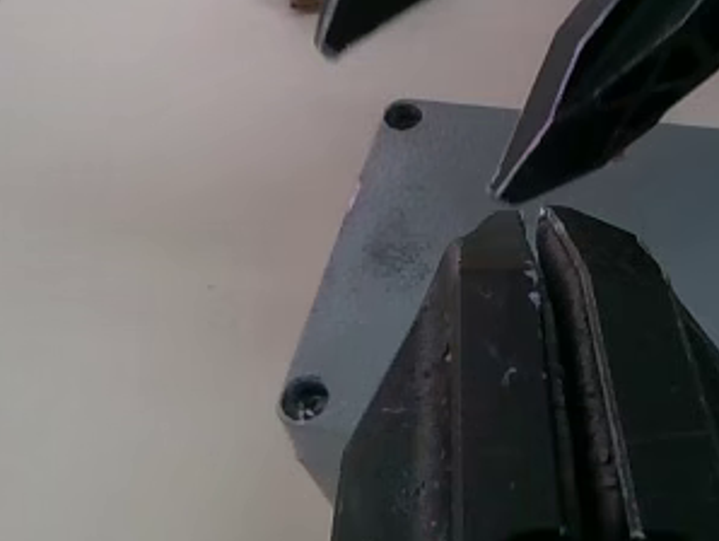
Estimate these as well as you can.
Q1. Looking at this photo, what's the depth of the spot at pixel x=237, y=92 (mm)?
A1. Roughly 283 mm.

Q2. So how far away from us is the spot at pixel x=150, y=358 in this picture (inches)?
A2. Roughly 9.4 in.

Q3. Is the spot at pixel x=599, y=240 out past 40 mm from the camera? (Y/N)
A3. Y.

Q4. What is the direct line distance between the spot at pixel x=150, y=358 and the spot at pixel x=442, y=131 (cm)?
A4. Roughly 10.1 cm.

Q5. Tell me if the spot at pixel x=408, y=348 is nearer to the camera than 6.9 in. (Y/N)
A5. Y.

